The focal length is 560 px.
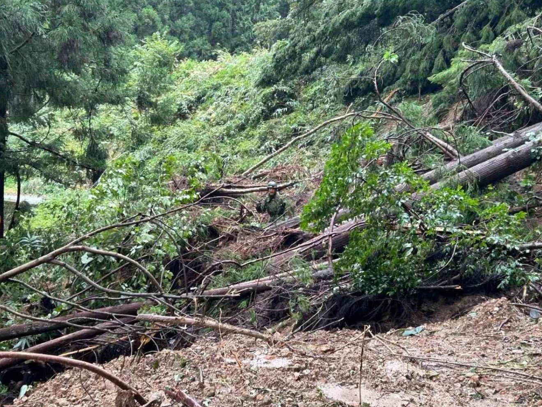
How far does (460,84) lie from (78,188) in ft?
22.7

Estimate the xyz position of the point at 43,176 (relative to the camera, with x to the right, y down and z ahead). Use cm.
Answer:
(-354, -42, 868)

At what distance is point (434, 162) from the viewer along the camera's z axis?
5.74m

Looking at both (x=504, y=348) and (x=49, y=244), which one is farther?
(x=49, y=244)

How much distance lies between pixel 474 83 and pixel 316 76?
644cm

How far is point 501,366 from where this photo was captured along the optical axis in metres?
3.10

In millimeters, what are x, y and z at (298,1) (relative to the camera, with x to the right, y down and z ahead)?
(691, -4989, 13880)

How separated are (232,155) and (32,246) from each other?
708 centimetres

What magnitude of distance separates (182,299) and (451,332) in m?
1.98

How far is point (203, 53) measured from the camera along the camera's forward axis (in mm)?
26206

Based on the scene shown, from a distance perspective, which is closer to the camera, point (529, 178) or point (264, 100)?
point (529, 178)

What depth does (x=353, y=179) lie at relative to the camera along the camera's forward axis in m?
4.22

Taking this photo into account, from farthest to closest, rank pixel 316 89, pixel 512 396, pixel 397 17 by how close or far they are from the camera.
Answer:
pixel 316 89
pixel 397 17
pixel 512 396

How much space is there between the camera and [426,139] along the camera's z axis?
6.04 metres

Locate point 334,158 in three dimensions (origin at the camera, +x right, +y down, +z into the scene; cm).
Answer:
(47, -34, 422)

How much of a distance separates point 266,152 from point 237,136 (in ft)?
7.00

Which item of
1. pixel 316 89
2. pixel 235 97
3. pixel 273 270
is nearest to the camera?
pixel 273 270

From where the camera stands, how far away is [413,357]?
3.19m

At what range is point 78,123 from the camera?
373 inches

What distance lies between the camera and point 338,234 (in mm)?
4996

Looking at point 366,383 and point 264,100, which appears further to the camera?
point 264,100

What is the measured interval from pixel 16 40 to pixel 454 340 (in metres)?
6.02

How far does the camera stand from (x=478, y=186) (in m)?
5.30
